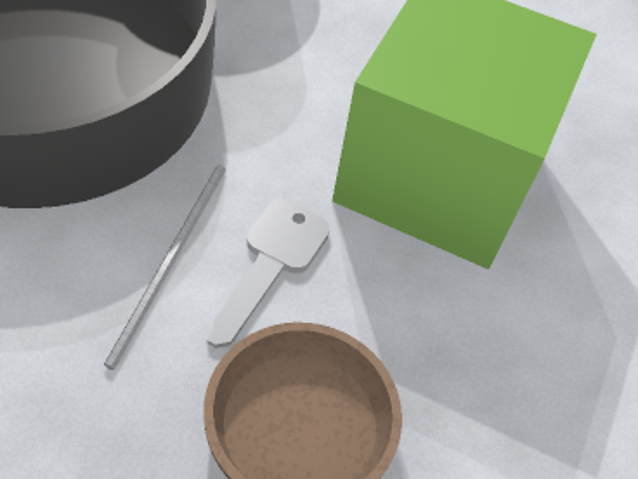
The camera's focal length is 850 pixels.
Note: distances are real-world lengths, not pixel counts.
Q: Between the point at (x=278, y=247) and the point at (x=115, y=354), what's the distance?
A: 2.3 inches
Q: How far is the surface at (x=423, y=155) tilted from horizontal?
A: 90°
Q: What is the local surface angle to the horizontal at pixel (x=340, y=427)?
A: 0°
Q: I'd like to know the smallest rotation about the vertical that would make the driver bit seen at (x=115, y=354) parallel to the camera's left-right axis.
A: 70°
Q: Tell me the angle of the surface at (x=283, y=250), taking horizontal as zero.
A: 1°
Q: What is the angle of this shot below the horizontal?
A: 55°
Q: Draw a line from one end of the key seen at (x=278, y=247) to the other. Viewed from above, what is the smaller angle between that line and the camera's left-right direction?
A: 61°
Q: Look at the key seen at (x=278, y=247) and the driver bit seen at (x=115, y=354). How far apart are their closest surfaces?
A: 0.6 inches
